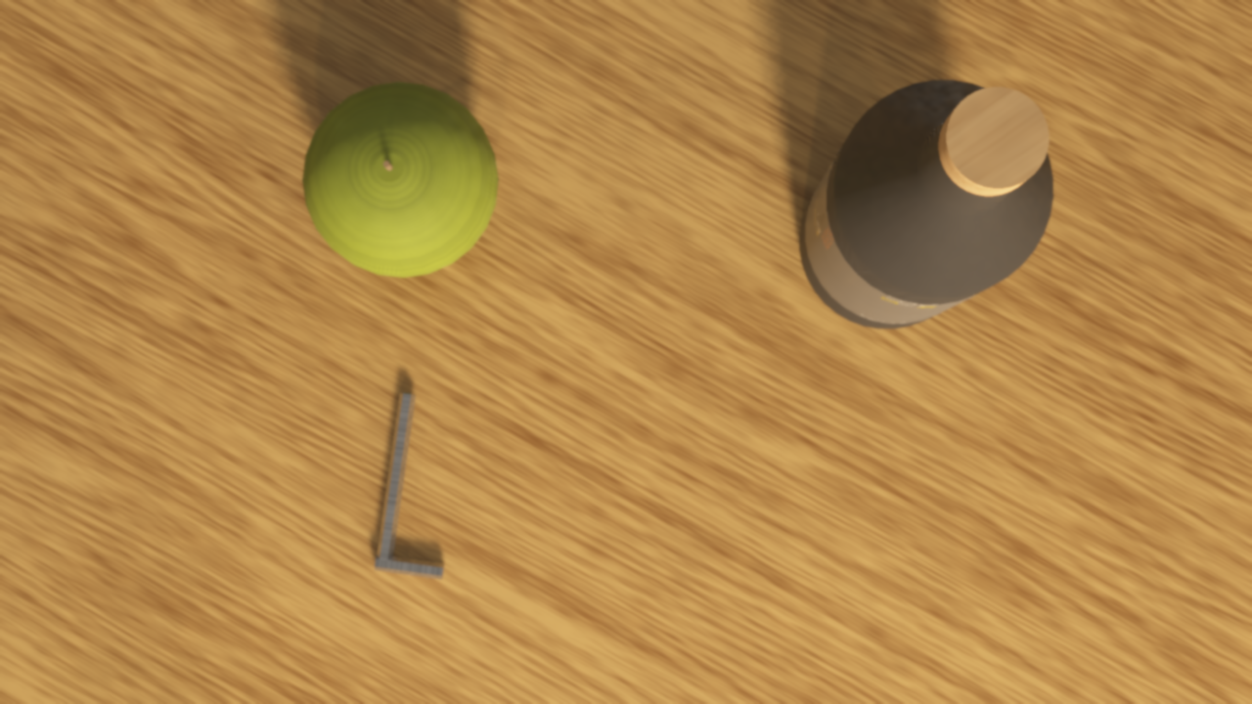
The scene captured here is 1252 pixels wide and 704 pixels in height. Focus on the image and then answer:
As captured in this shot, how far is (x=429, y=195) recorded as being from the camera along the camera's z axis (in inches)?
33.34

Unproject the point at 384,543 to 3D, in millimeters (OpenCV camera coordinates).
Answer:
(-104, 82, 906)

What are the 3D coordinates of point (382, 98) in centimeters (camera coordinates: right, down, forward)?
(-9.9, -10.4, 85.7)

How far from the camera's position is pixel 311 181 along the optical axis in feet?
2.823

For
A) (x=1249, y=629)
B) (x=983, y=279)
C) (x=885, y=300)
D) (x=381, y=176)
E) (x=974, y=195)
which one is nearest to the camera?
(x=974, y=195)

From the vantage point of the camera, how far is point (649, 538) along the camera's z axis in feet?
2.986

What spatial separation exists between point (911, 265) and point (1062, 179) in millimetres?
228

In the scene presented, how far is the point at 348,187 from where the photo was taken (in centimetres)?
84.7

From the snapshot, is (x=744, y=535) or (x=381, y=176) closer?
(x=381, y=176)

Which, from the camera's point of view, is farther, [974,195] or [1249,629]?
[1249,629]

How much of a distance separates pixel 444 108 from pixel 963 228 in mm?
262

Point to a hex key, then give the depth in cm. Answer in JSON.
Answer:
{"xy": [394, 502], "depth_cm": 90.6}

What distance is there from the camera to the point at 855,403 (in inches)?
35.89

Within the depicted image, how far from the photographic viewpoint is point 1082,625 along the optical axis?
905 mm

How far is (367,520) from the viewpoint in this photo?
0.912 meters

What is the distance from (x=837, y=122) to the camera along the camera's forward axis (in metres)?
0.918

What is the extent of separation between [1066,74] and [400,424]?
0.328 m

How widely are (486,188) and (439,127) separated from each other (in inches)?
1.29
